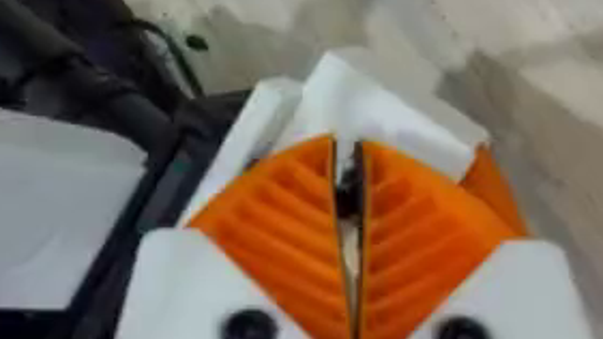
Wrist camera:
[request] Under 32 centimeters from the camera, the point at (121, 262)?
[reply] Yes.
[request] How far is the point at (213, 74) from where the picture was taken? I need it in centimeters.
[reply] Approximately 44.7 centimeters.
[request] Find the distance between the point at (277, 91) and the camera. I need it in centimeters.
[reply] I'd estimate 21.7 centimeters.
[request] Could you work out the distance between the point at (121, 262) and the point at (277, 91)? I need it in centimeters.
[reply] I get 7.7 centimeters.
